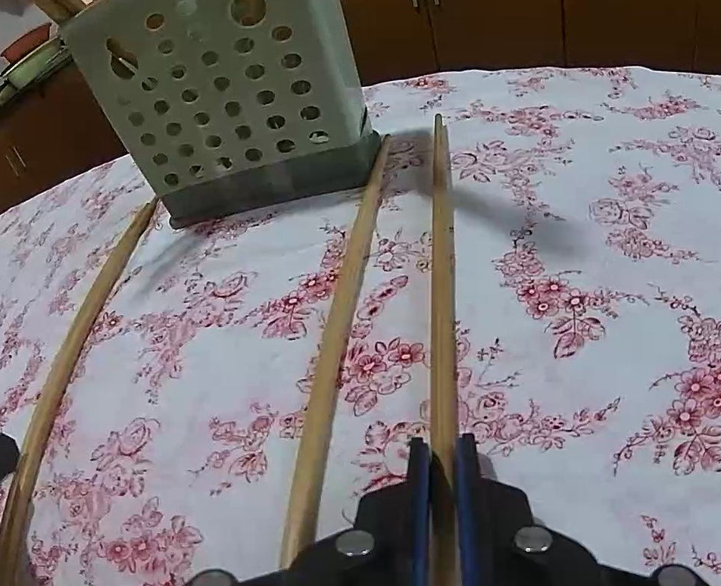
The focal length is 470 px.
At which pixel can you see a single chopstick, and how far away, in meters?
[441,299], 0.168 meters

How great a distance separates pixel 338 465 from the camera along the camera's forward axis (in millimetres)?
135

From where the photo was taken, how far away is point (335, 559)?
2.69 inches

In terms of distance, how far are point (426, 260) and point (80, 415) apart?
0.569ft

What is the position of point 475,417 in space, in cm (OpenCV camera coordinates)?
(3.4, 3.7, 13.3)

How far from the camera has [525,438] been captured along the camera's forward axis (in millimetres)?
123

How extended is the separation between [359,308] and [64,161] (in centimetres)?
202.4

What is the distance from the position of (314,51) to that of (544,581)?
0.207m

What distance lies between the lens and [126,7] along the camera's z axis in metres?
0.164

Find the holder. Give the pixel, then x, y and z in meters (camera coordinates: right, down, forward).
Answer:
(218, 95), at (-0.072, -0.096, 0.205)

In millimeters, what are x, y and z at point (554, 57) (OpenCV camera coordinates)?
(533, -711, 1162)

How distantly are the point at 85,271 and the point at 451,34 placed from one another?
124.1cm

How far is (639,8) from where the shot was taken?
96.7 centimetres

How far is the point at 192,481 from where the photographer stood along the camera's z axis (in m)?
0.146

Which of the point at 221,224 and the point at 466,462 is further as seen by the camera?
the point at 221,224

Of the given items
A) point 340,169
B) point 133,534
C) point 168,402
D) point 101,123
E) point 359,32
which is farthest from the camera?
point 101,123

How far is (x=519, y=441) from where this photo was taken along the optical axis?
123 mm

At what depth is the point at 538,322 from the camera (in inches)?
5.90
